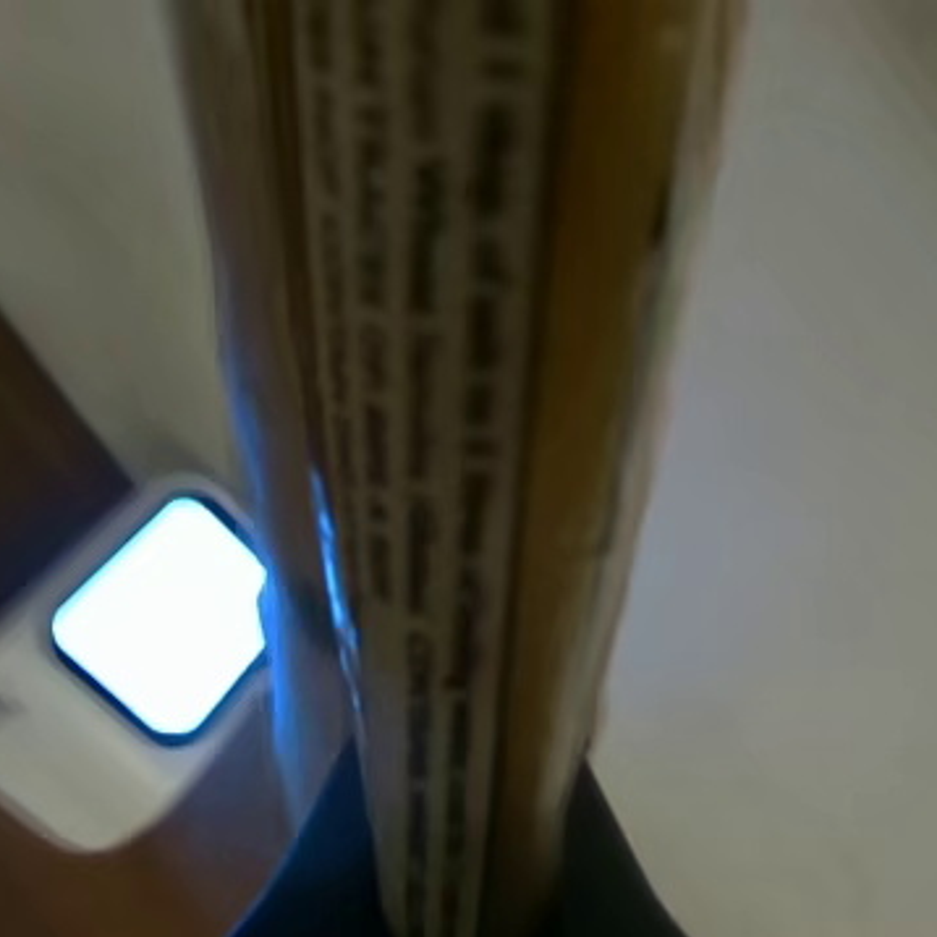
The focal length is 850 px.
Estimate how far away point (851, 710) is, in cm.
30.0
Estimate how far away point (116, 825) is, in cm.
31.3
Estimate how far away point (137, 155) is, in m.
0.342
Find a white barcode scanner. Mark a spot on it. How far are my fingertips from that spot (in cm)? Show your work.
Where the fingertips would meet: at (456, 779), depth ≈ 9.5 cm
White barcode scanner: at (90, 697), depth ≈ 30.2 cm
Forward = object depth - fingertip depth = 30.2 - 9.5 = 20.7 cm
Right of the fingertips ≈ -13.1 cm
Down from the fingertips ≈ 4.7 cm
Straight-line distance = √(forward² + right² + down²) = √(20.7² + (-13.1)² + 4.7²) = 24.9 cm
